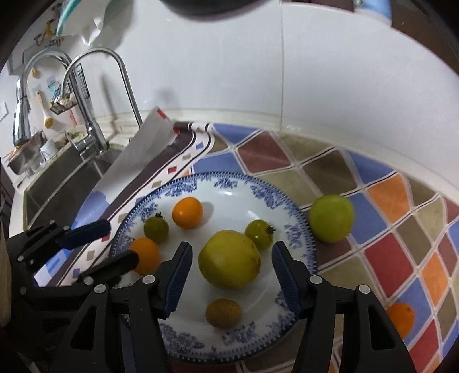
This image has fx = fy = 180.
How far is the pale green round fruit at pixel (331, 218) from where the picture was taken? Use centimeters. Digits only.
14.4

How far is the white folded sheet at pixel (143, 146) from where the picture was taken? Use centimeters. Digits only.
27.3

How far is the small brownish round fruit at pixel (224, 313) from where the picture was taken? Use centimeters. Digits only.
11.2

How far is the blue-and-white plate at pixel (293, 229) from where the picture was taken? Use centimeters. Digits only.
17.0

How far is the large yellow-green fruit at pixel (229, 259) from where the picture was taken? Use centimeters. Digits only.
12.0

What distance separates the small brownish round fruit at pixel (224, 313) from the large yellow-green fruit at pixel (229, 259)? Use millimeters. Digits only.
44

